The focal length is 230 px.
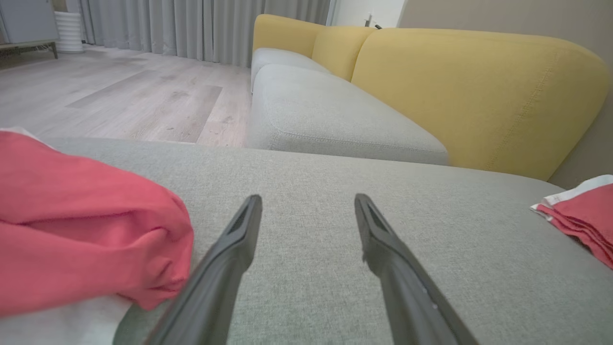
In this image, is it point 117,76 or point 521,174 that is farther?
point 117,76

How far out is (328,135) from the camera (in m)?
0.573

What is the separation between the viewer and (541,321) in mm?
174

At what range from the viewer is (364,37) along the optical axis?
1.422 metres

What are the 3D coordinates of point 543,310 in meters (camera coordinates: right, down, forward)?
(0.196, 0.106, 0.182)

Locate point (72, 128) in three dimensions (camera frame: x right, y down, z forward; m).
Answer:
(-1.046, -0.243, 0.998)

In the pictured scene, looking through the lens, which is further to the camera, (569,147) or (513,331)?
(569,147)

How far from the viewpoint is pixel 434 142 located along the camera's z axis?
69.8 centimetres

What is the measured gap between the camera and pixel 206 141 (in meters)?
1.138

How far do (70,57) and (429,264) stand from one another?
313.2 centimetres

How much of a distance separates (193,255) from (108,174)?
76mm

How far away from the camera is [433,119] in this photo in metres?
0.828

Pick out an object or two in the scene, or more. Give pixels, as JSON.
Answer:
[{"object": "garment", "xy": [582, 216]}]

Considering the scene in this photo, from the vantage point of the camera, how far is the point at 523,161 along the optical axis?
25.12 inches

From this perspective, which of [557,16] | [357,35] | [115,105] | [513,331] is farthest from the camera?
[357,35]

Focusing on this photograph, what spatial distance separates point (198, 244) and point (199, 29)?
3532mm

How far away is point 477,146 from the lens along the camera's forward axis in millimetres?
670

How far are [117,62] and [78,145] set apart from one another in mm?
2676
